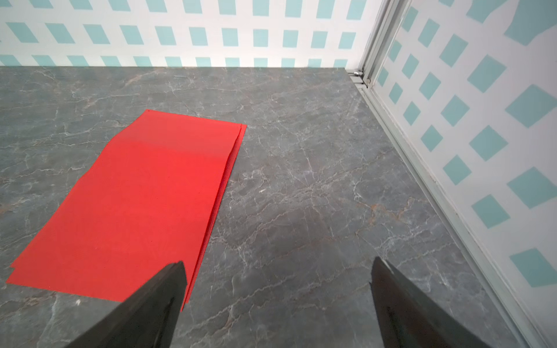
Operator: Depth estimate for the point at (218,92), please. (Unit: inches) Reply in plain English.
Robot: The point at (218,92) is at a depth of 13.6 in.
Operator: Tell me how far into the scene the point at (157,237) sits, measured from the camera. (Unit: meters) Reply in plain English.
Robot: The distance from the camera to the point at (157,237) is 0.189 m.
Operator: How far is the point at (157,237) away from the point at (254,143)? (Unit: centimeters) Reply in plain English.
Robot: The actual distance between the point at (157,237) and the point at (254,143) is close to 15.4 cm.
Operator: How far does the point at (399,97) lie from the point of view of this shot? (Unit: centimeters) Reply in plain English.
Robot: The depth of the point at (399,97) is 36.8 cm.
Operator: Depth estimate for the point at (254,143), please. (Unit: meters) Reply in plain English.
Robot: From the lens, the point at (254,143) is about 0.274 m away.
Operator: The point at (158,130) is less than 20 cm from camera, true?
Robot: No.
